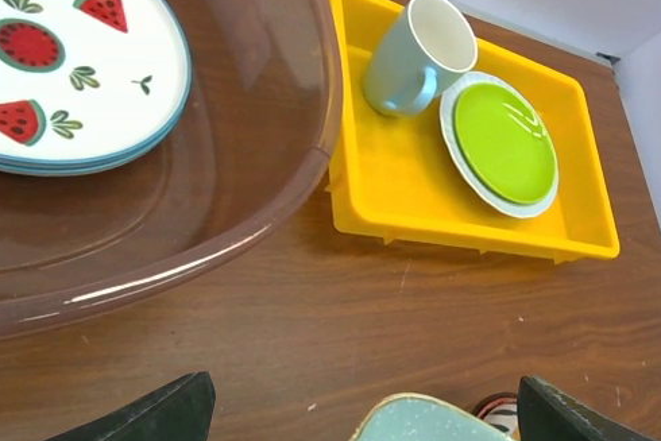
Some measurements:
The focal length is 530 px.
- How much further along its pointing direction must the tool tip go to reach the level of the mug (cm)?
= 43.3
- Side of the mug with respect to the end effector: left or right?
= right
